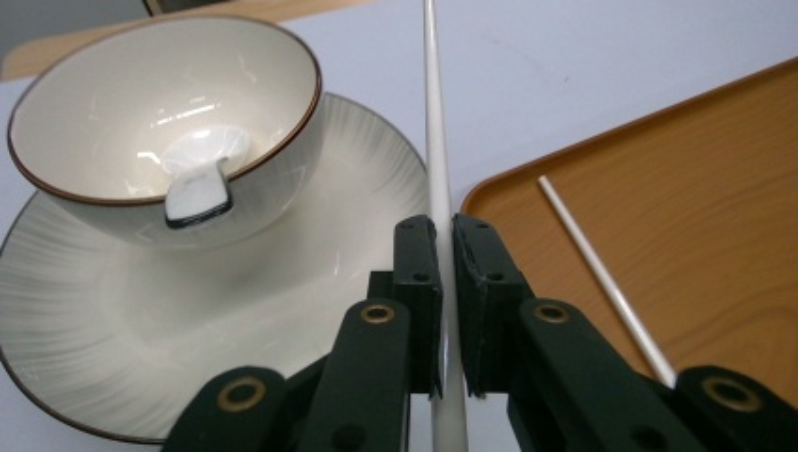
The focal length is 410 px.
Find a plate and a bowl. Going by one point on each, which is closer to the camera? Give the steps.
Plate: pixel (130, 321), depth ≈ 17.2 cm
Bowl: pixel (168, 125), depth ≈ 19.7 cm
Depths: 17.2 < 19.7
Answer: plate
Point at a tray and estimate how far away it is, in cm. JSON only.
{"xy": [676, 185], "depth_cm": 22.7}
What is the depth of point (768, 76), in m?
0.281
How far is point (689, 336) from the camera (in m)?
0.176
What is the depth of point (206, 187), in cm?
11.2
